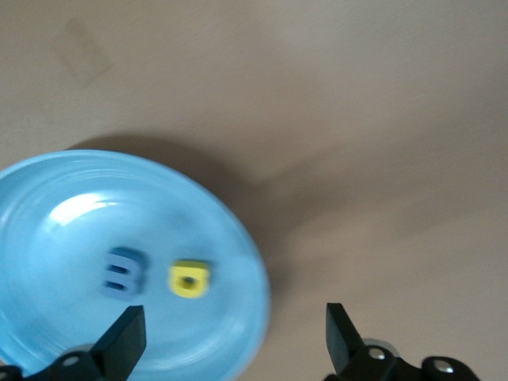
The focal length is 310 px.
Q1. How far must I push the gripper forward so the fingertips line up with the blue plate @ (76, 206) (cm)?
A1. 3.6 cm

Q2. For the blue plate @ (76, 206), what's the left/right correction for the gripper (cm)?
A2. 10.5 cm to the left

